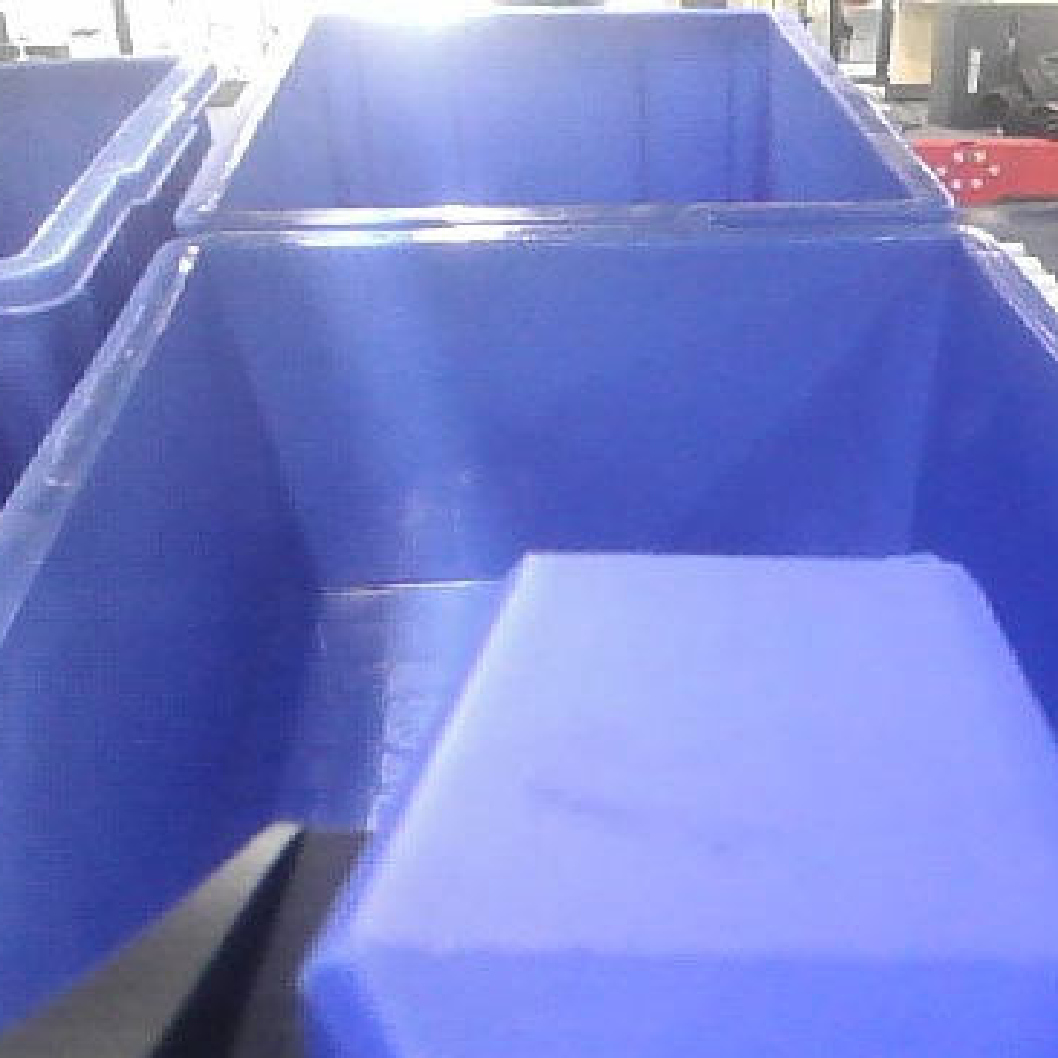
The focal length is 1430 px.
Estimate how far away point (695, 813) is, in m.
0.080
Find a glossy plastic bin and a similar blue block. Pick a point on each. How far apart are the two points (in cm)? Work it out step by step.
Glossy plastic bin: pixel (709, 117), depth ≈ 98.4 cm
Similar blue block: pixel (735, 969), depth ≈ 6.8 cm
Difference in the image plane ≈ 36.9 cm
Depth difference = 98.4 - 6.8 = 91.6 cm
Straight-line distance = sqrt(difference in the image plane^2 + depth difference^2) = sqrt(36.9^2 + 91.6^2) = 98.8 cm
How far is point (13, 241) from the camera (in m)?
0.736
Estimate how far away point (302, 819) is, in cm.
52.9
